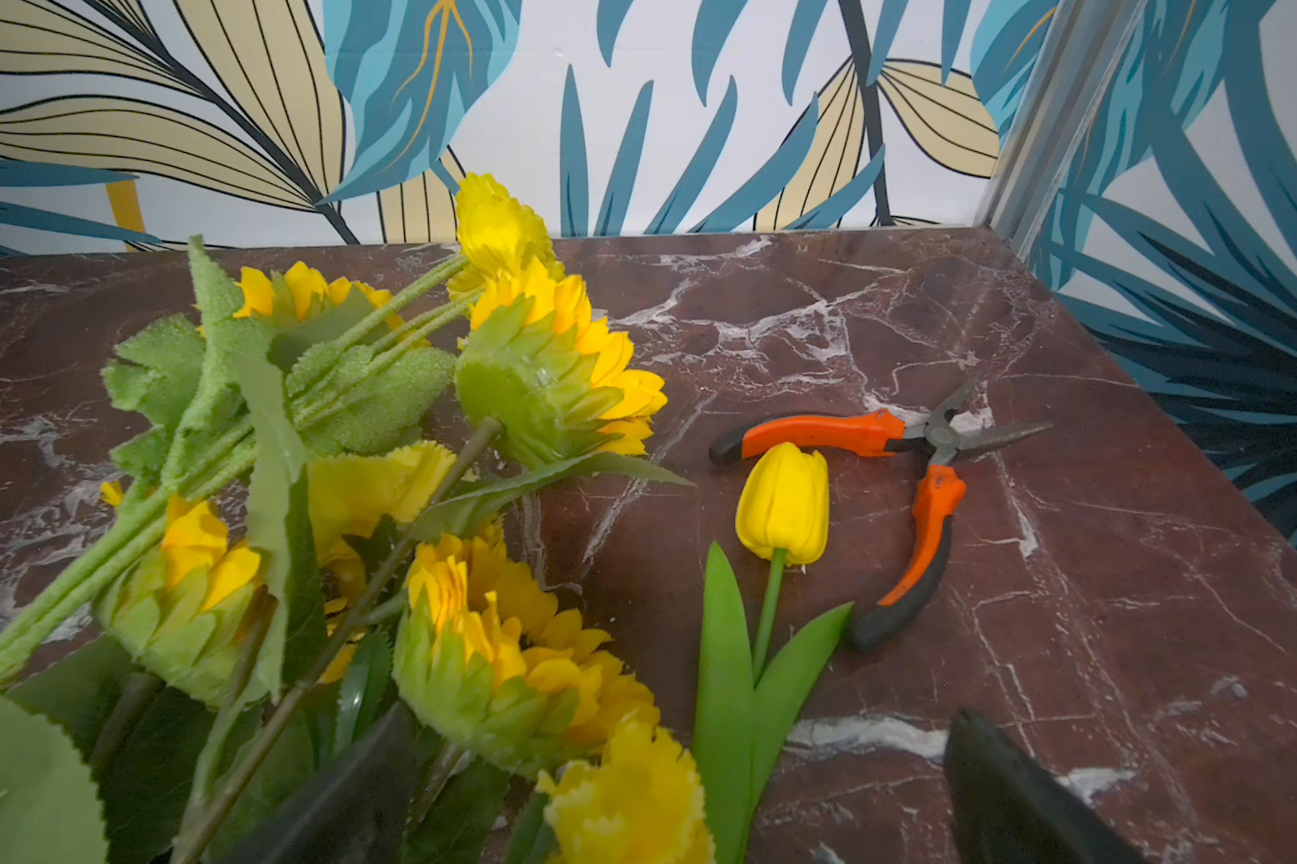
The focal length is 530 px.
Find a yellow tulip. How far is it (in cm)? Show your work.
Position in the image: (787, 501)
Edges: (777, 549), (797, 447)
Size in pixels = sqrt((797 - 777)**2 + (549 - 447)**2) = 104 px
Actual size ~ 4.0 cm
Depth = focal length * actual size / size in pixels = 530 * 4.0 / 104 = 20.4 cm
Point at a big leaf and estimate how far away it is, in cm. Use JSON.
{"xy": [282, 541], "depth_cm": 13.7}
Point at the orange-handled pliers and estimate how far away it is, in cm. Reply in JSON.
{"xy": [876, 435], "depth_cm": 24.9}
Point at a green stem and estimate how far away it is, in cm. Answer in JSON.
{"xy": [777, 560], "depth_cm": 20.3}
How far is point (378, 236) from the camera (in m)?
0.43
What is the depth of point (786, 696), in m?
0.18
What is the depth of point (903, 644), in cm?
20.1
